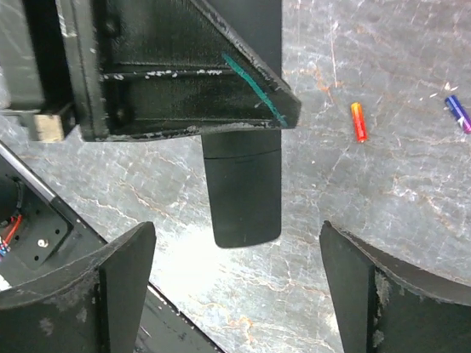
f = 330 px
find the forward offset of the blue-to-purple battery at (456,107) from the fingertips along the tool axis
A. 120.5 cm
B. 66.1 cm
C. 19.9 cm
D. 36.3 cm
C. 19.9 cm
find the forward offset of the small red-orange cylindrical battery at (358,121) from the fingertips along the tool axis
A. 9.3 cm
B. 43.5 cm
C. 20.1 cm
C. 20.1 cm
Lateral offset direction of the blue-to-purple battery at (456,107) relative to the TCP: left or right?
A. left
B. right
B. right
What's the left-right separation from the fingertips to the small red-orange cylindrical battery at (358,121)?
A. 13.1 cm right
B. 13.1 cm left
A. 13.1 cm right
